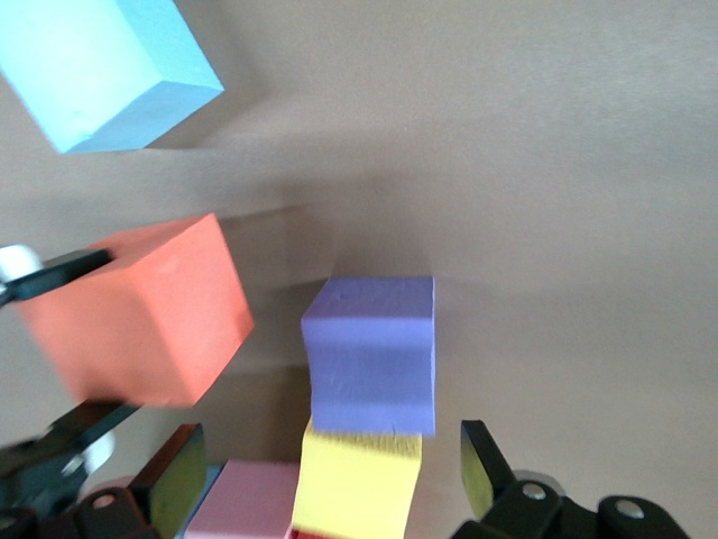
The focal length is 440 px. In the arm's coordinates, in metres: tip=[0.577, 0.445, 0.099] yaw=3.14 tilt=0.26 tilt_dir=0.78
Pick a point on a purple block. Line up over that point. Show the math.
Purple block: at (370, 354)
Spot straight below the gripper: (349, 386)
Gap right in the picture ≈ 0.009 m
Gap up in the picture ≈ 0.016 m
Picture right, in the arm's axes = (cos(yaw), sin(yaw)) = (cos(3.14), sin(3.14)) = (-1.000, 0.002)
Picture up, in the arm's axes = (-sin(yaw), cos(yaw)) = (-0.002, -1.000)
Move = gap right × picture right + gap up × picture up = 0.009 × (-1.000, 0.002) + 0.016 × (-0.002, -1.000) = (-0.009, -0.016) m
New position = tip + move = (0.577, 0.445) + (-0.009, -0.016) = (0.568, 0.429) m
Distance to move = √((-0.009)² + (-0.016)²) = 0.018 m
Lined up to begin with (within 0.02 m)? 0.018 < 0.02, so yes
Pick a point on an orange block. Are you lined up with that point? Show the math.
Orange block: at (140, 309)
Spot straight below the gripper: (349, 386)
Gap right in the picture ≈ -0.082 m
Gap up in the picture ≈ 0.040 m
Picture right, in the arm's axes = (cos(yaw), sin(yaw)) = (cos(3.14), sin(3.14)) = (-1.000, 0.002)
Picture up, in the arm's axes = (-sin(yaw), cos(yaw)) = (-0.002, -1.000)
Move = gap right × picture right + gap up × picture up = -0.082 × (-1.000, 0.002) + 0.040 × (-0.002, -1.000) = (0.082, -0.040) m
New position = tip + move = (0.577, 0.445) + (0.082, -0.040) = (0.659, 0.405) m
Distance to move = √(0.082² + (-0.040)²) = 0.091 m
Lined up (within 0.02 m)? 0.091 ≥ 0.02, so no
